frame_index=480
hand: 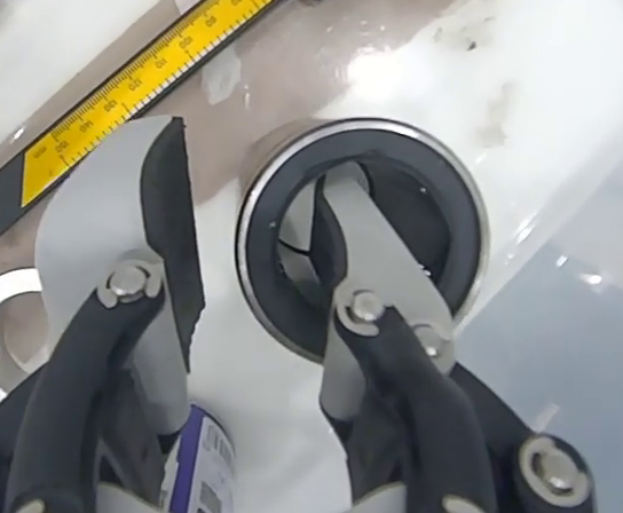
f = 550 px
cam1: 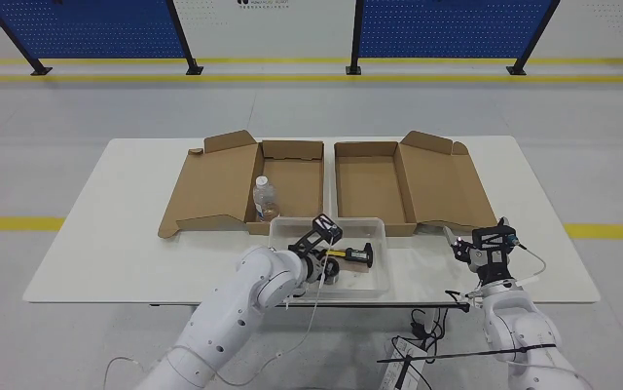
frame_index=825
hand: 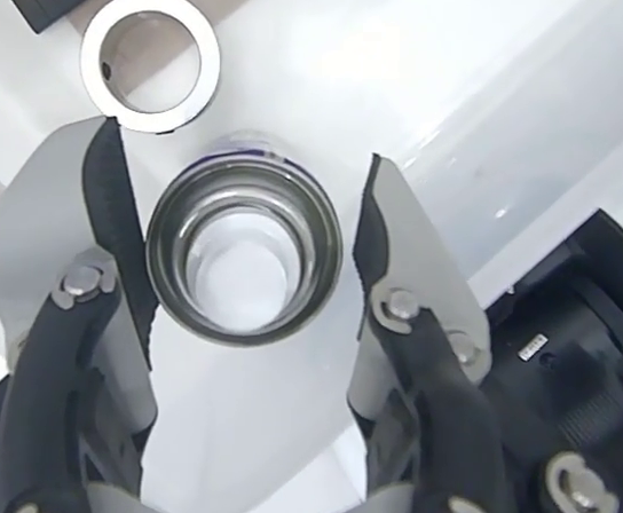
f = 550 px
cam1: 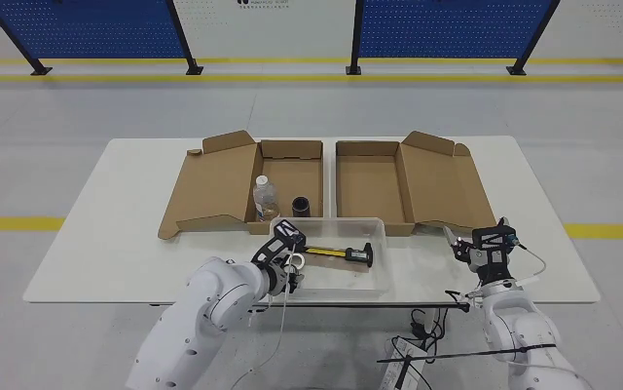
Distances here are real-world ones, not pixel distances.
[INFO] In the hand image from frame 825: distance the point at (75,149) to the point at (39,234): 21 mm
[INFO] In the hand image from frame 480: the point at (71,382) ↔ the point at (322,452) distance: 133 mm
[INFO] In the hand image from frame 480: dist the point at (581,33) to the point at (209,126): 125 mm
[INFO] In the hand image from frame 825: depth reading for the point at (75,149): 111 mm
